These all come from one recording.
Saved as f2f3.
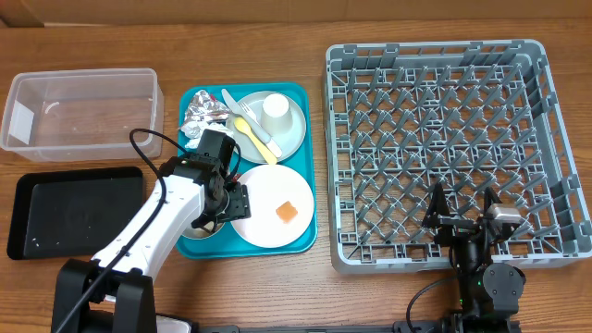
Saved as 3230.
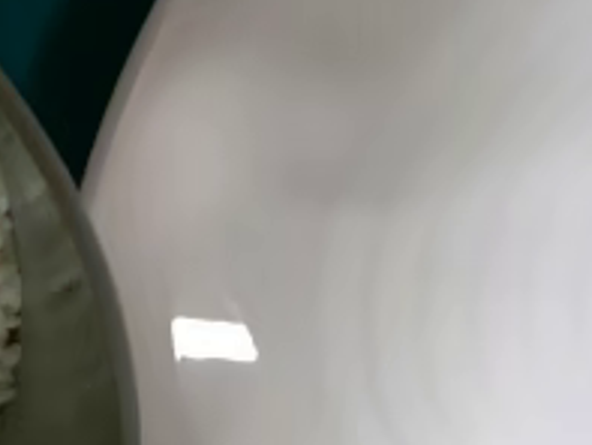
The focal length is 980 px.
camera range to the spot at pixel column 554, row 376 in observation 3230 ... 5.8 inches
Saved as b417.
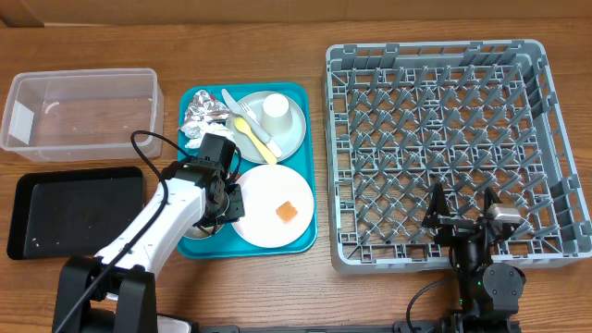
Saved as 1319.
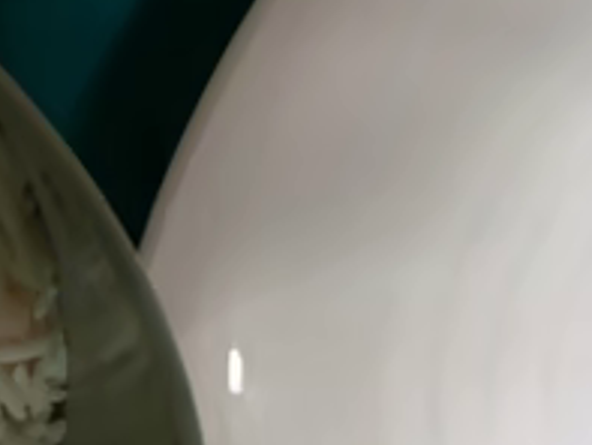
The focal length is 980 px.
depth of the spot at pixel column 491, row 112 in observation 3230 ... 5.0 inches
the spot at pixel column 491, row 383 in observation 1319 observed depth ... 5.1 inches
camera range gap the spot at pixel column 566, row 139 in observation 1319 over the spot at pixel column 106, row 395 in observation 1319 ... 1.0 inches
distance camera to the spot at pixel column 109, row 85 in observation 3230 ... 4.5 inches
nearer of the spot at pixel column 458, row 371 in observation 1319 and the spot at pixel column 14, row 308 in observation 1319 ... the spot at pixel column 14, row 308 in observation 1319
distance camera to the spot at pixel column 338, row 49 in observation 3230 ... 4.6 inches
